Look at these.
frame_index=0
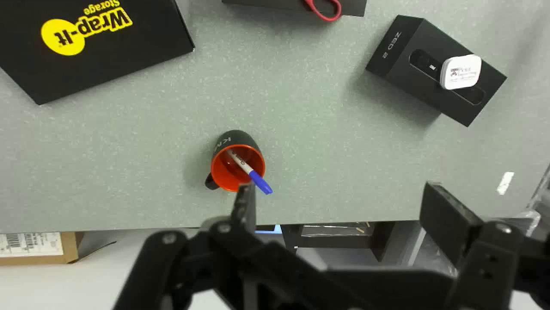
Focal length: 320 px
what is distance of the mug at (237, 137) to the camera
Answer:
0.526 m.
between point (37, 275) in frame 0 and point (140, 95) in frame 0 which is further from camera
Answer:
Point (37, 275) in frame 0.
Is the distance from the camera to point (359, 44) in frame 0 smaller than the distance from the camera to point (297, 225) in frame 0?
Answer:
Yes.
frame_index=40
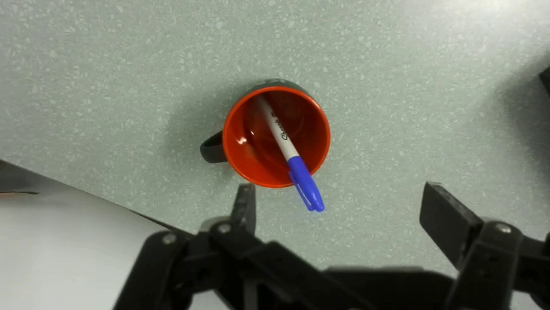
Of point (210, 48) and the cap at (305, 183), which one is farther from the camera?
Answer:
Point (210, 48).
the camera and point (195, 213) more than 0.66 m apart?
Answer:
No.
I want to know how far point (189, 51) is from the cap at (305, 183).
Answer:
0.176 m.
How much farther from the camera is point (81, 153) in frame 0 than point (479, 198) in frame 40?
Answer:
0.168 m.
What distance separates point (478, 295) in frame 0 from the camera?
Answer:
0.076 m.
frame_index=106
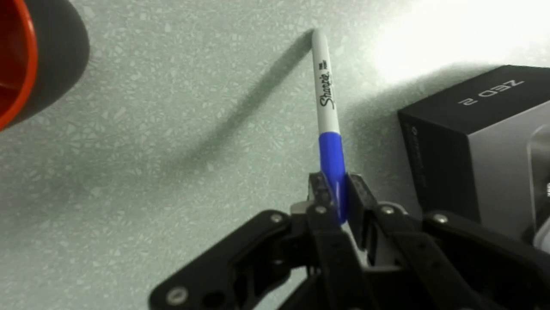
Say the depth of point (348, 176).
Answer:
0.164 m.
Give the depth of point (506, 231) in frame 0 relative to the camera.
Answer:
0.112 m.
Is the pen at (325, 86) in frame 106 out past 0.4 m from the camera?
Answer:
No.
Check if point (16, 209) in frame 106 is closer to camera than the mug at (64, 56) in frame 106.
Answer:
No.
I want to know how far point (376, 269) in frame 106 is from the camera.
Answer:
0.097 m.
